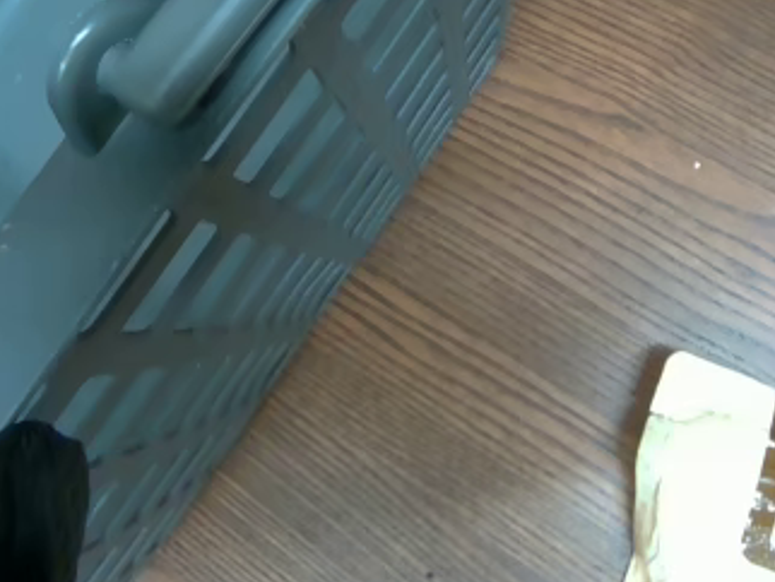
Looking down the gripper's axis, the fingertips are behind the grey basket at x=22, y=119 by 11.1 inches.
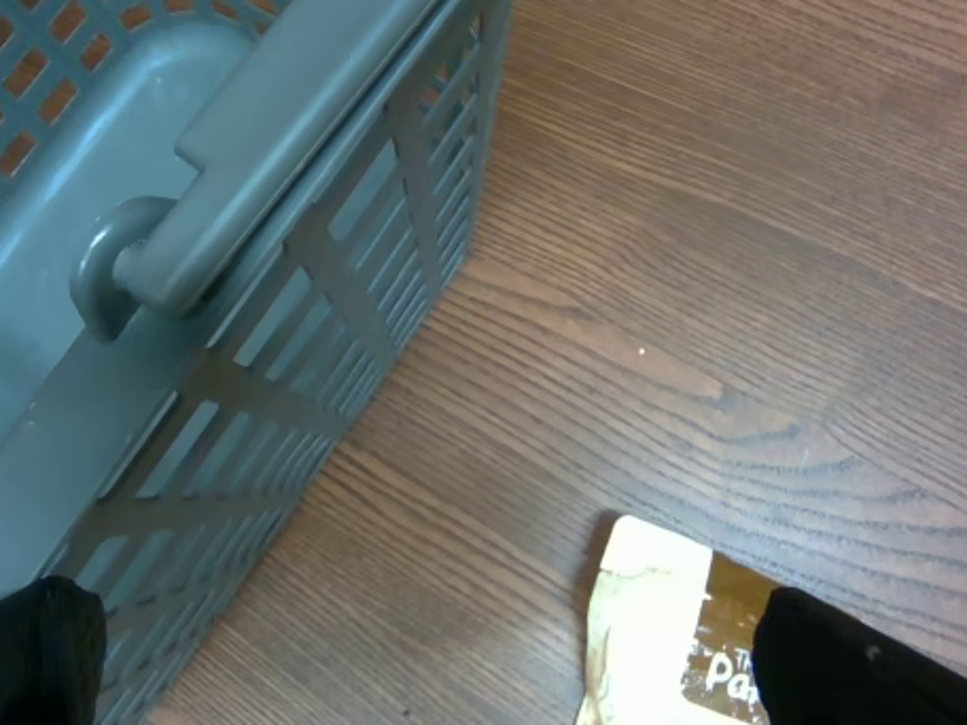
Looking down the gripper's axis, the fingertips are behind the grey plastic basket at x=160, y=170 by 12.8 inches.
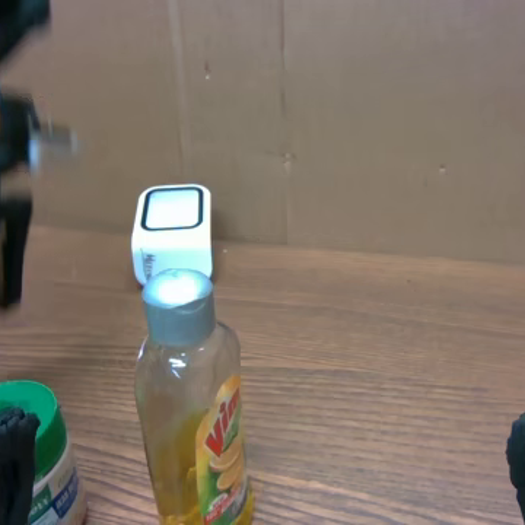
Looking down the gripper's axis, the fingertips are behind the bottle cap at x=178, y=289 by 4.3 inches.
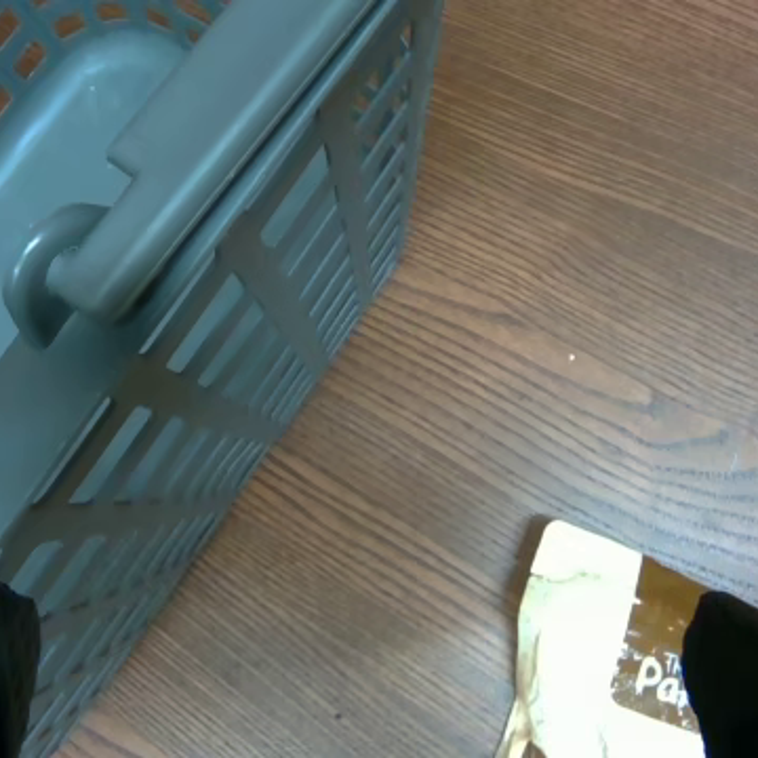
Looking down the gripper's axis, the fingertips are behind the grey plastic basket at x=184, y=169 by 1.7 inches.
